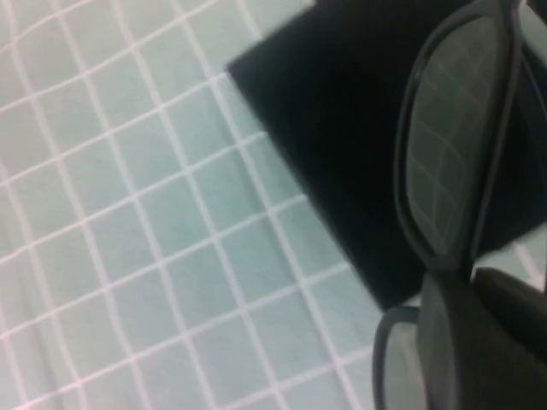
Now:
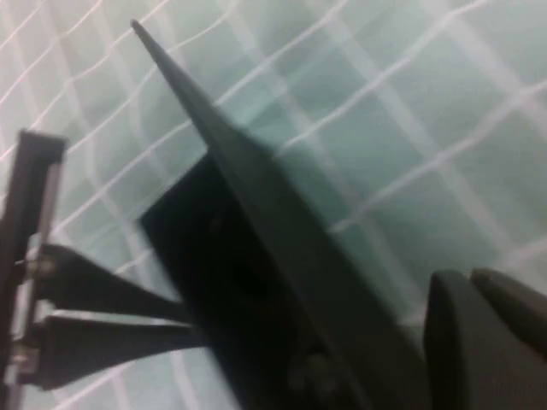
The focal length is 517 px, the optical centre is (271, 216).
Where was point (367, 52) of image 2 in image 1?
out of view
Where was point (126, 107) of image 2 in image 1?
out of view
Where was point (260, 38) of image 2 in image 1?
out of view
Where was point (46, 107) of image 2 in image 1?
out of view
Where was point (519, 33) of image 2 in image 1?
out of view
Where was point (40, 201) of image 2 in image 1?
out of view
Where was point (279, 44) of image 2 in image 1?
out of view
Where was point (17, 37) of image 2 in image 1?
out of view
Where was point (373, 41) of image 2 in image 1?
out of view
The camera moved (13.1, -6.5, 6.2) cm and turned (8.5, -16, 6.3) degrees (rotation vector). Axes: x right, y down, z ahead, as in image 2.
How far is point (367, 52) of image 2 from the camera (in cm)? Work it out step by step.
In image 1: out of view, so can't triangulate
Estimated depth ≈ 25.4 cm
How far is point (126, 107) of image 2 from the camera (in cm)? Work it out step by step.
In image 1: out of view, so can't triangulate
Estimated depth ≈ 31.9 cm
